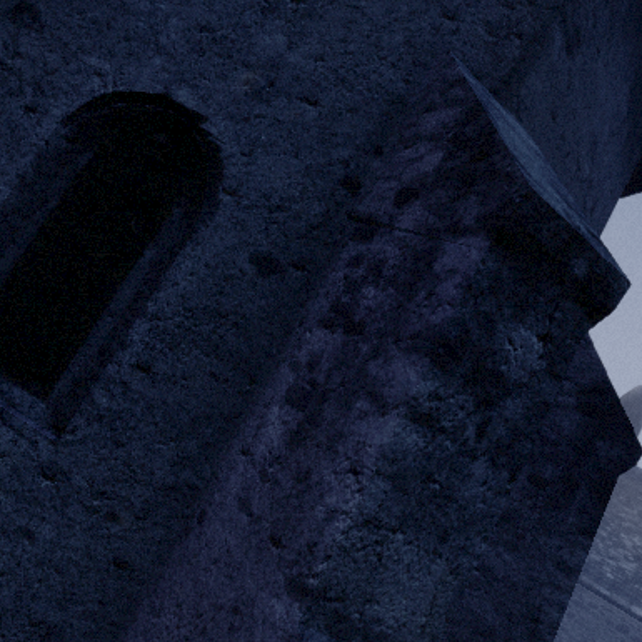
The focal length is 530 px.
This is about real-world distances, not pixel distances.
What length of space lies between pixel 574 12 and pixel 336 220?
2.18 meters

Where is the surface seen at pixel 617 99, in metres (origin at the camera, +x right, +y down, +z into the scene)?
(2.47, -1.89, 4.75)

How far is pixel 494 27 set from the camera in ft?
10.7

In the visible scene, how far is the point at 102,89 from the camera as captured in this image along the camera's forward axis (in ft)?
9.45

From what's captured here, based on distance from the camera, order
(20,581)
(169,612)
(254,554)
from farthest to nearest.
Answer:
(20,581) > (169,612) > (254,554)

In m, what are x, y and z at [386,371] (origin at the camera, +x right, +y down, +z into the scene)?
(0.24, 0.19, 2.14)

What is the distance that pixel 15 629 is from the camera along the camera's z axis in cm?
257

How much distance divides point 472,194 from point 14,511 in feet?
8.77

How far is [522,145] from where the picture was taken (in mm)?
2704

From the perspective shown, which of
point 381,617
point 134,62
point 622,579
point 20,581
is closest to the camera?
point 381,617

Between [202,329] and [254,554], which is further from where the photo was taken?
[202,329]

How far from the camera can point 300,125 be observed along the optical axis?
3024mm

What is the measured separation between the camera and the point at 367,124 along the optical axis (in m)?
3.08

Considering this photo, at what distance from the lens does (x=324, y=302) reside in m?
2.73

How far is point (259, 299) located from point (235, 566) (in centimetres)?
131

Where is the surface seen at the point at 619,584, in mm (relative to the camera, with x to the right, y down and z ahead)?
(11453, 10200, 23240)

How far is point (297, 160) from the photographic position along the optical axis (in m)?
3.00

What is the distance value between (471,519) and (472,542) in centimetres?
9

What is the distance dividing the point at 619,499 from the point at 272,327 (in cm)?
2946

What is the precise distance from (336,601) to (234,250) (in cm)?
176

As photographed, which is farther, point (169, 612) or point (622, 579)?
point (622, 579)

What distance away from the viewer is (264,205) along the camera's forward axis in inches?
116

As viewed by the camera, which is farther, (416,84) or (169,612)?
(416,84)
